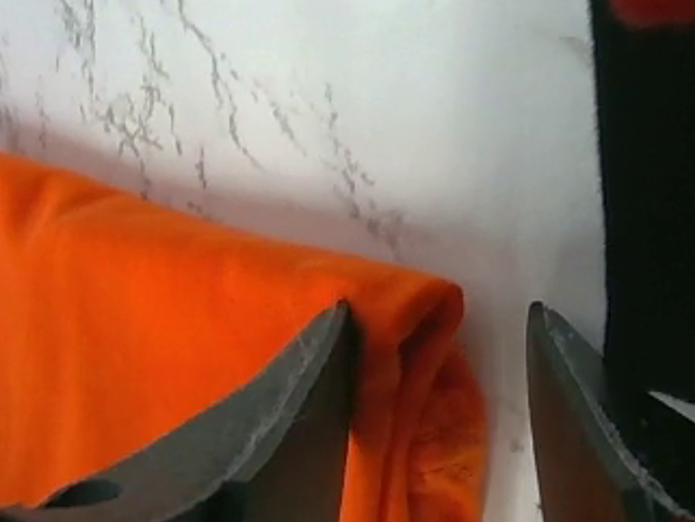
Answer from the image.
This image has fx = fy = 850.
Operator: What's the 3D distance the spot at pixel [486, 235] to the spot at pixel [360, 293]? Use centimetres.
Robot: Looks like 2.6 centimetres.
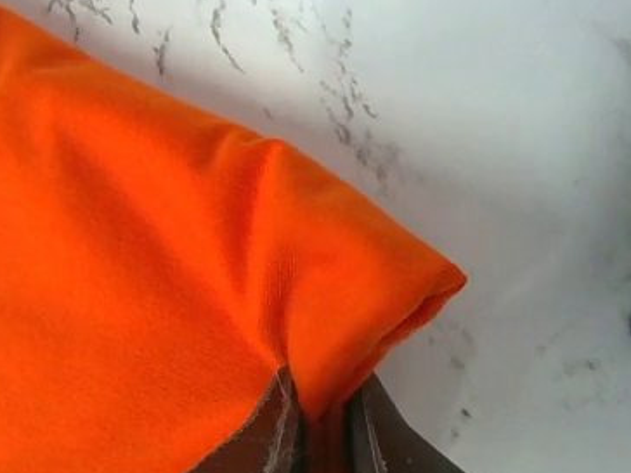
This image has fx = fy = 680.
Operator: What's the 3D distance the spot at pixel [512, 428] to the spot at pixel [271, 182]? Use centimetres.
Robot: Looks like 7.8 centimetres.
